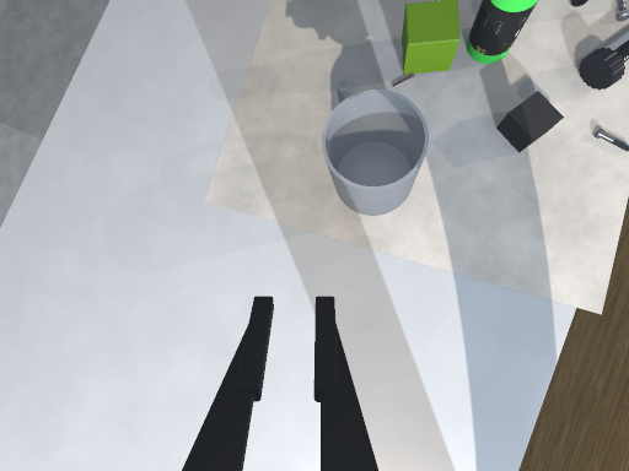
[request] What is the fingertip distance to the cube at [528, 122]?
(a) 10 cm
(b) 34 cm
(c) 19 cm
[reply] b
[request] How far apart are the fingertips and the mug at [374, 149]?
(a) 31 cm
(b) 53 cm
[reply] a
[request] With respect to the gripper, is the block at [430, 36] located on the left or on the right?
(a) left
(b) right
[reply] b
[request] What's the spacing between the jaw tips and the bolt at [611, 140]?
(a) 4 cm
(b) 19 cm
(c) 9 cm
(d) 41 cm
[reply] d
[request] How much more must the gripper move forward for its fingers to be level with the spot at [68, 442]?
(a) 53 cm
(b) 11 cm
(c) 24 cm
(d) 114 cm
[reply] b
[request] The spot at [68, 442] on the left side of the tool?
(a) No
(b) Yes
[reply] b
[request] I need to know whether the spot at [461, 176] is less than 20 cm from the hand's fingertips.
(a) Yes
(b) No
[reply] b
[request] Left/right offset of the spot at [381, 292] with respect to the end effector?
(a) 8 cm right
(b) 8 cm left
[reply] a
